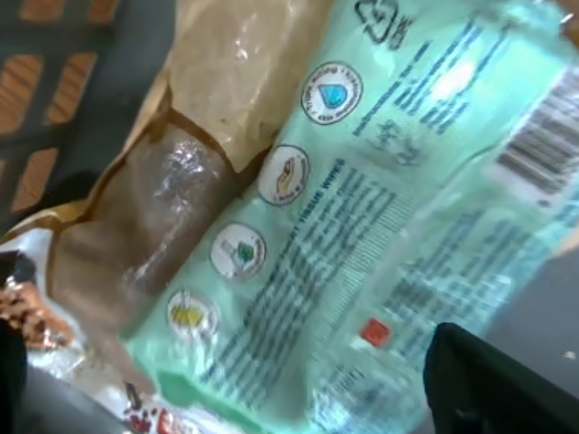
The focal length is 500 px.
is the claw on the right of the mint-green packet at (399, 200)? Format: JSON
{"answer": false}
left or right: which way does the mint-green packet at (399, 200) go to reach the barcode at (561, 138)? Format: JSON
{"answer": "right"}
Is the crinkled brown wrapper at (156, 200) aligned with the gripper's pointing axis to within 30 millimetres? Format: JSON
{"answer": true}
